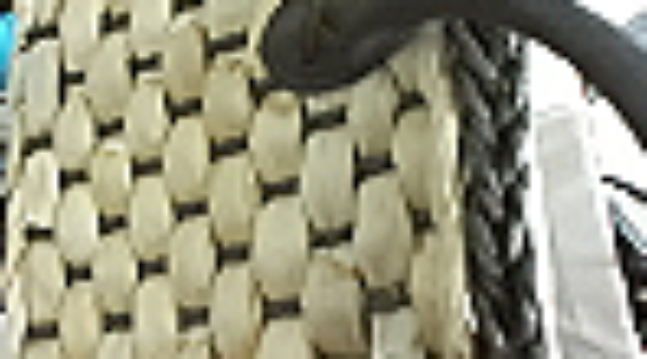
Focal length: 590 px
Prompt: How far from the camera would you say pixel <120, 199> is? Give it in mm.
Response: 124 millimetres

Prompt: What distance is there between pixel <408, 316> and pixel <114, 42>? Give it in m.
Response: 0.086 metres

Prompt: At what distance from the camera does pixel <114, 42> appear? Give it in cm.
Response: 13.1 centimetres

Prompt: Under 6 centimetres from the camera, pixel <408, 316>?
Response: no

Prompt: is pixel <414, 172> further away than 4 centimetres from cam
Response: yes

